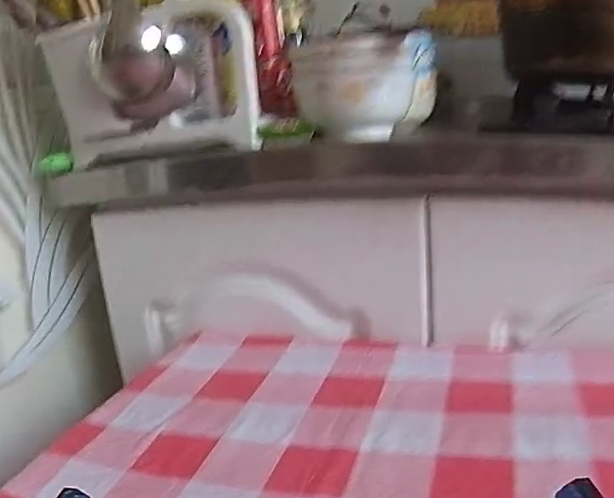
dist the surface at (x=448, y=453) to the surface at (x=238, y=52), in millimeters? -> I get 415 millimeters.
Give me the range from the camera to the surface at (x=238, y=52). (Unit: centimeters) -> The surface at (x=238, y=52) sits about 55.2 centimeters away.
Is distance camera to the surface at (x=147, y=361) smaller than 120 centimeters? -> Yes
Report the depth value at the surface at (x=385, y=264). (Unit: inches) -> Close to 22.1 inches.
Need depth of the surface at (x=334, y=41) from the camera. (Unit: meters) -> I'd say 0.529 meters.
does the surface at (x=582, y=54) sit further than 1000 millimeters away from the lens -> No
